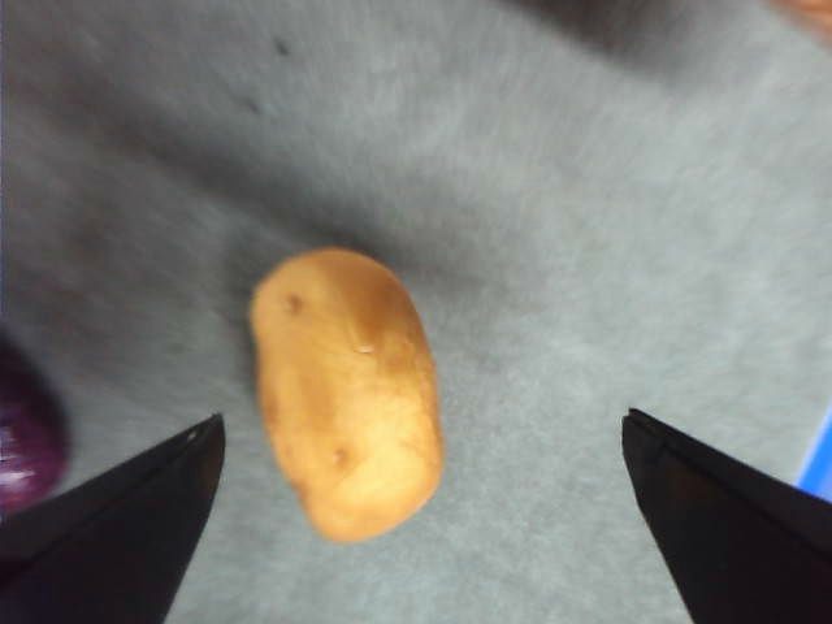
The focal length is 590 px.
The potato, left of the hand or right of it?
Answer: left
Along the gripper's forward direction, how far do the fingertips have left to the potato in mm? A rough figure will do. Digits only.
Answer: 40
